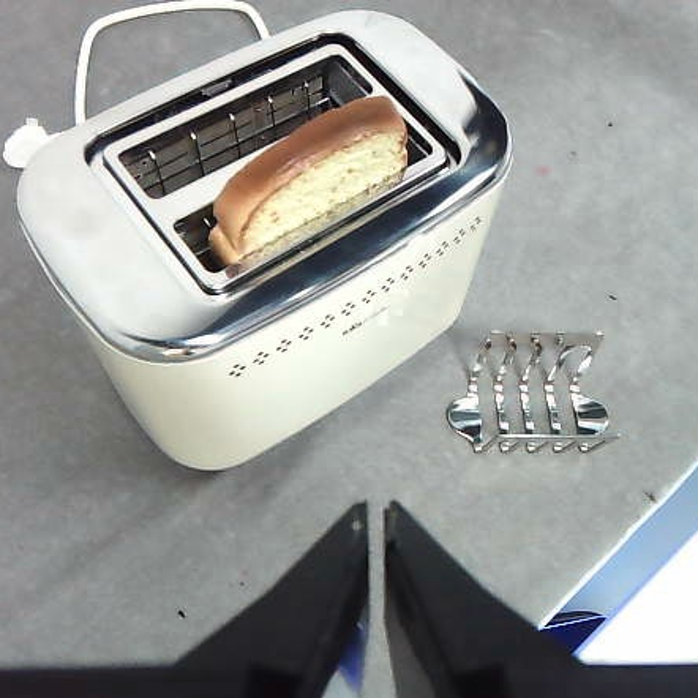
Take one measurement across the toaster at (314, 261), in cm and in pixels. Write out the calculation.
Physical size ≈ 21.4 cm
Opposite edges: (198, 68), (383, 374)
Size in the image = √((383 − 198)² + (374 − 68)²) = 358 px
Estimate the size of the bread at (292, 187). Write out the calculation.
Physical size ≈ 10.4 cm
Opposite edges: (210, 237), (401, 122)
Size in the image = √((401 − 210)² + (237 − 122)²) = 223 px
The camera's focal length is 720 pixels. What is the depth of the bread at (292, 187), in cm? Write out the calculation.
Depth = focal length × physical size ÷ size in the image = 720 × 10.4 ÷ 223 = 33.6 cm
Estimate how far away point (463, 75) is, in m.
0.41
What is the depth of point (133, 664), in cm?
43.1
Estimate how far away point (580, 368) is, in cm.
53.3
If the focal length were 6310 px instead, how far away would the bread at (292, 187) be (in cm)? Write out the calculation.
Depth = focal length × physical size ÷ size in the image = 6310 × 10.4 ÷ 223 = 294.3 cm
